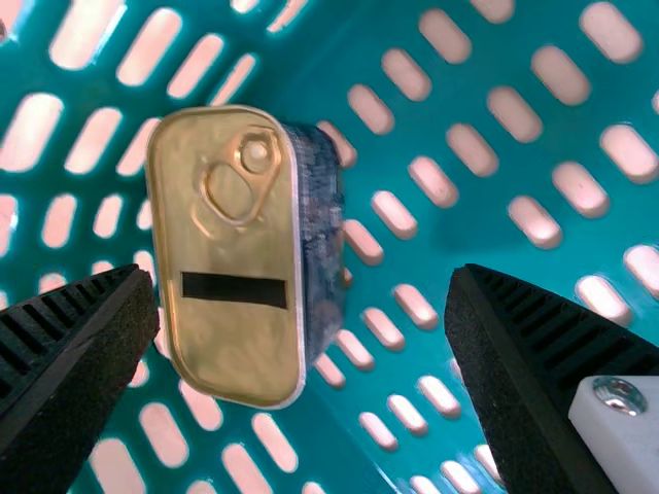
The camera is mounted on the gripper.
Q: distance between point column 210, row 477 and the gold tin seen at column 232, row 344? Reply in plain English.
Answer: That's roughly 4.7 cm.
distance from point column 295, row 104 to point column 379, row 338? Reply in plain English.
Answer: 10.6 cm
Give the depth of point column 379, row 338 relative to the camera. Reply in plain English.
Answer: Its depth is about 17.6 cm.
